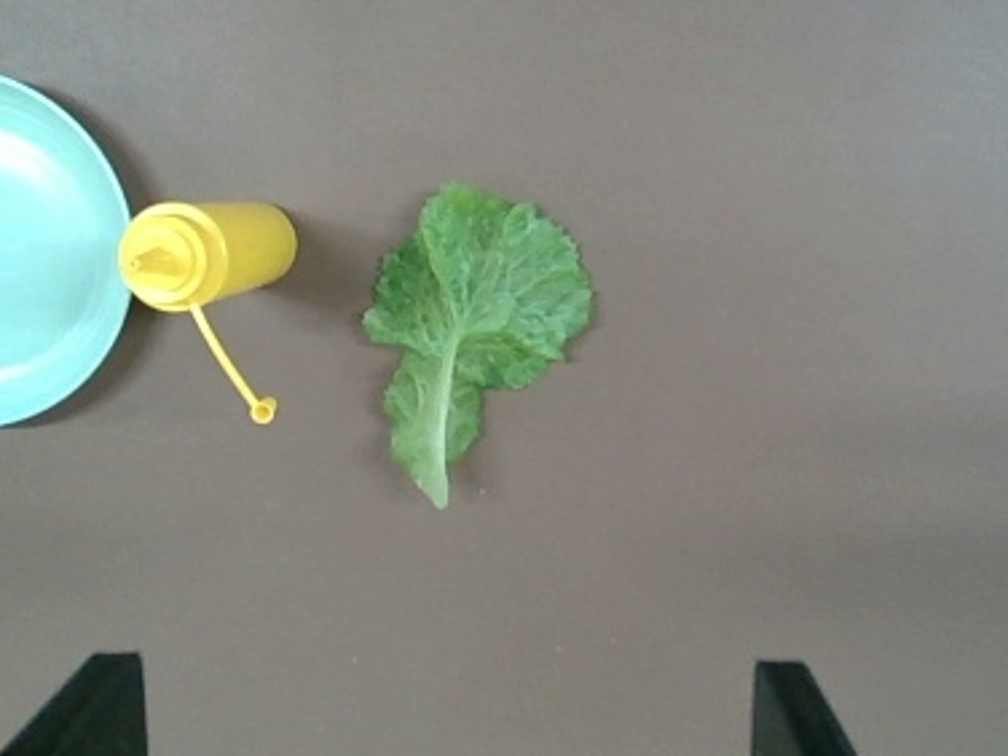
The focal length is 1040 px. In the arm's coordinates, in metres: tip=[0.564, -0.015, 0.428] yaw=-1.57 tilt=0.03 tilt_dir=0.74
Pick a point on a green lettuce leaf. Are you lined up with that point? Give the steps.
Green lettuce leaf: at (475, 317)
Where the gripper would land: (516, 345)
Gap right in the picture ≈ -0.022 m
Gap up in the picture ≈ 0.016 m
Picture right, in the arm's axes = (cos(yaw), sin(yaw)) = (cos(-1.57), sin(-1.57)) = (0.001, -1.000)
Picture up, in the arm's axes = (-sin(yaw), cos(yaw)) = (1.000, 0.001)
Move = gap right × picture right + gap up × picture up = -0.022 × (0.001, -1.000) + 0.016 × (1.000, 0.001) = (0.016, 0.022) m
New position = tip + move = (0.564, -0.015) + (0.016, 0.022) = (0.580, 0.007) m
Length of the move = √(0.016² + 0.022²) = 0.027 m
Lined up (within 0.02 m)? 0.027 ≥ 0.02, so no
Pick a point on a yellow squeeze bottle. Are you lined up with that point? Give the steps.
Yellow squeeze bottle: at (207, 250)
Where the gripper would land: (516, 345)
Gap right in the picture ≈ -0.129 m
Gap up in the picture ≈ 0.059 m
Picture right, in the arm's axes = (cos(yaw), sin(yaw)) = (cos(-1.57), sin(-1.57)) = (0.001, -1.000)
Picture up, in the arm's axes = (-sin(yaw), cos(yaw)) = (1.000, 0.001)
Move = gap right × picture right + gap up × picture up = -0.129 × (0.001, -1.000) + 0.059 × (1.000, 0.001) = (0.059, 0.129) m
New position = tip + move = (0.564, -0.015) + (0.059, 0.129) = (0.623, 0.114) m
Length of the move = √(0.059² + 0.129²) = 0.142 m
Lined up (within 0.02 m)? 0.142 ≥ 0.02, so no
